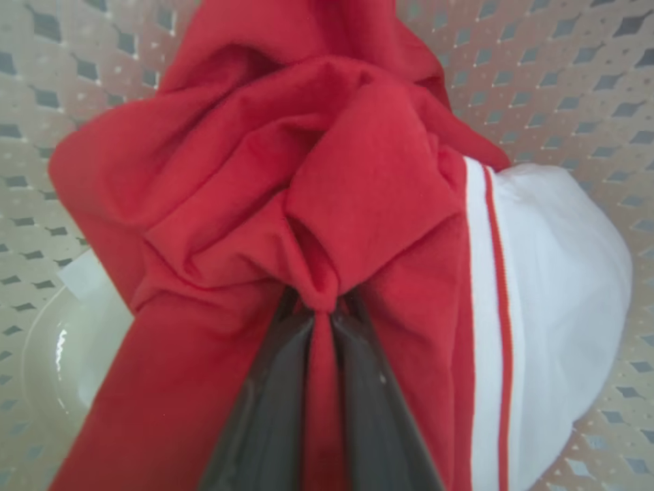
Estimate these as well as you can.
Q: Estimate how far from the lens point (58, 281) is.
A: 14.5 centimetres.
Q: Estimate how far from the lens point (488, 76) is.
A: 14.5 centimetres.
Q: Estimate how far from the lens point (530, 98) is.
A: 14.0 centimetres.
